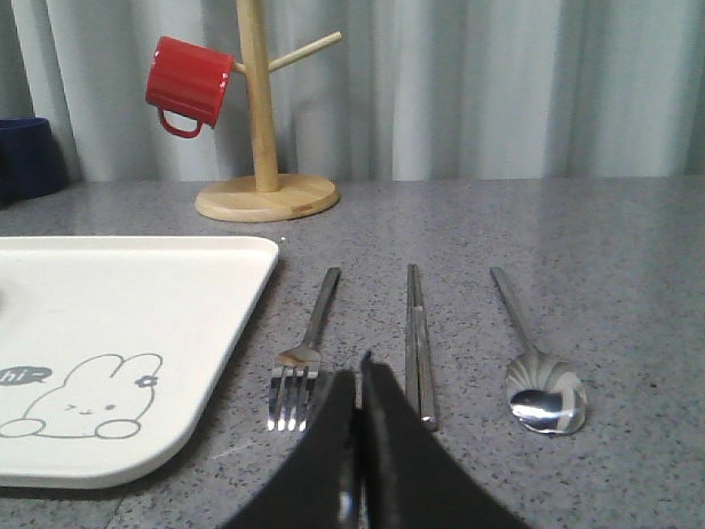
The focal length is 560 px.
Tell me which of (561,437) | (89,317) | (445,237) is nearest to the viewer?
(561,437)

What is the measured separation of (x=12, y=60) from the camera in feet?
2.239

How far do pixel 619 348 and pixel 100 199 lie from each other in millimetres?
532

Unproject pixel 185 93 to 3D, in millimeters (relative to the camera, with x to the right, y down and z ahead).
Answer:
(-152, -156, 513)

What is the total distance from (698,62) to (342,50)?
377mm

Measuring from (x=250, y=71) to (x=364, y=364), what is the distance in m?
0.352

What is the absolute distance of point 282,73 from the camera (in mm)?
632

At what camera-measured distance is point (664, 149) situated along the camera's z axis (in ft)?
2.071

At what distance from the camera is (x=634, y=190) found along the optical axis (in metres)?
0.597

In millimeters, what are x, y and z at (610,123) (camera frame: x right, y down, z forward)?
(288, -158, 631)

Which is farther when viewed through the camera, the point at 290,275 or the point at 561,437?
the point at 290,275

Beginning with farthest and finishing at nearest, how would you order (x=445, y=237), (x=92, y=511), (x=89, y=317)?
(x=445, y=237) > (x=89, y=317) > (x=92, y=511)

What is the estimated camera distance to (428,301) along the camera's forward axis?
0.378 m

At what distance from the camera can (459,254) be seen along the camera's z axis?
17.66 inches

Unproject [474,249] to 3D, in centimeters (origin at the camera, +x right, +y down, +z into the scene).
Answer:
(10.0, -1.3, 46.0)

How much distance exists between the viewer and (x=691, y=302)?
365mm

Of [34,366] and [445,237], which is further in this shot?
[445,237]

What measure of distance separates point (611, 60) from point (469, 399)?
19.09 inches

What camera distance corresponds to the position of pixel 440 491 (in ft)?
0.233

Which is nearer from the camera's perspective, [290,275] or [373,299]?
[373,299]

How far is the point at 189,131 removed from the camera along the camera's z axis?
615mm

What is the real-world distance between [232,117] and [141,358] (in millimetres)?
417

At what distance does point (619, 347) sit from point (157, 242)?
0.350 meters
